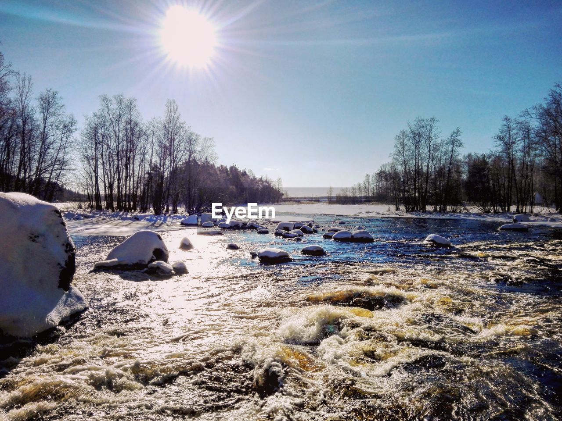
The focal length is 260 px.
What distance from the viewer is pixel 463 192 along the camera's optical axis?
3741cm

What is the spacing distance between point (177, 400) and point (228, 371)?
63 cm

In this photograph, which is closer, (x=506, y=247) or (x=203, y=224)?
(x=506, y=247)

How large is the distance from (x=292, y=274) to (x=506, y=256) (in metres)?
8.27

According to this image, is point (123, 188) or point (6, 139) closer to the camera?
point (6, 139)

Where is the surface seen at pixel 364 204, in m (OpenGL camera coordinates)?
(25.41, 1.80, -78.44)

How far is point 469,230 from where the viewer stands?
1820 centimetres

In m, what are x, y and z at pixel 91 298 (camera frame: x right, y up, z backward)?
(-3.98, -1.86, -5.43)

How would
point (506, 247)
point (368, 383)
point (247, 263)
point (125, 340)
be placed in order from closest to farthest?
point (368, 383)
point (125, 340)
point (247, 263)
point (506, 247)

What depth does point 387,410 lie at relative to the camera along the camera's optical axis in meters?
2.42

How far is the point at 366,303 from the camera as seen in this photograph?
5.24m

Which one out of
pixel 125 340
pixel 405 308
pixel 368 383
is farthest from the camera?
pixel 405 308

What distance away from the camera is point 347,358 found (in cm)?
332

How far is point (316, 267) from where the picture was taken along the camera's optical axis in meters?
8.57

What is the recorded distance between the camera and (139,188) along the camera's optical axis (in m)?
34.5

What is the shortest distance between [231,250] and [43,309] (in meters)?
7.80

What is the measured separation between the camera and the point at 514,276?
7.07m

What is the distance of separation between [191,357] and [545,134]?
110 ft

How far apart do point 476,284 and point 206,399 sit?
270 inches

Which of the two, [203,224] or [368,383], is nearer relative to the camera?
[368,383]

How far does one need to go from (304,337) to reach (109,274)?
611 centimetres

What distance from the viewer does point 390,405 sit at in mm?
2488

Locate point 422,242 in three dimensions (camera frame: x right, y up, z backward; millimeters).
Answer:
(7319, -1668, -13344)
